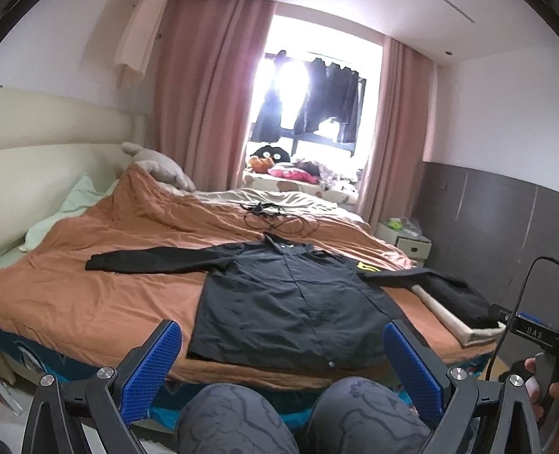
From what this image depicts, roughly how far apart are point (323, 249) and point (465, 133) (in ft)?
5.677

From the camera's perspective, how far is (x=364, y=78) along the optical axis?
226.0cm

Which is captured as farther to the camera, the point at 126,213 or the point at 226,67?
the point at 226,67

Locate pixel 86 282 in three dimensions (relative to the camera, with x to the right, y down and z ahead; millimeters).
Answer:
(-527, 136, 494)

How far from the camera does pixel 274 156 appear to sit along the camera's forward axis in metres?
2.539

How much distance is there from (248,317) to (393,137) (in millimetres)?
2032

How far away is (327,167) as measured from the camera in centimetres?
220.6

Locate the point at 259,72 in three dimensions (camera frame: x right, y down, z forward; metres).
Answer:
(-0.165, -1.310, 1.746)

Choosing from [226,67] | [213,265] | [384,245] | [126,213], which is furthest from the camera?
[226,67]

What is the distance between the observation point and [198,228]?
1.065 meters

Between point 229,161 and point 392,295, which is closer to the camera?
point 392,295

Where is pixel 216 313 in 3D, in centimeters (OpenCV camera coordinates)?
(-13.8, 18.7, 49.1)

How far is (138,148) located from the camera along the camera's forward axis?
1.255 meters

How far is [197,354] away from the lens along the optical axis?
0.374 m

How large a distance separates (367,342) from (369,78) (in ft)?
8.747

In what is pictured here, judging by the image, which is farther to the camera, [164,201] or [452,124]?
[452,124]

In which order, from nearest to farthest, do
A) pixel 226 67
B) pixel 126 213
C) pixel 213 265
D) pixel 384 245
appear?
pixel 213 265, pixel 126 213, pixel 384 245, pixel 226 67

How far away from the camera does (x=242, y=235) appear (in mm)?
1096

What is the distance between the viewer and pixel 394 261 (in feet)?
3.647

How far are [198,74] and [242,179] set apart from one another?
1009mm

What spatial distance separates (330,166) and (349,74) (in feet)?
3.460

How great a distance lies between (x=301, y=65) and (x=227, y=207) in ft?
6.470

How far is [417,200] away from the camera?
2135mm
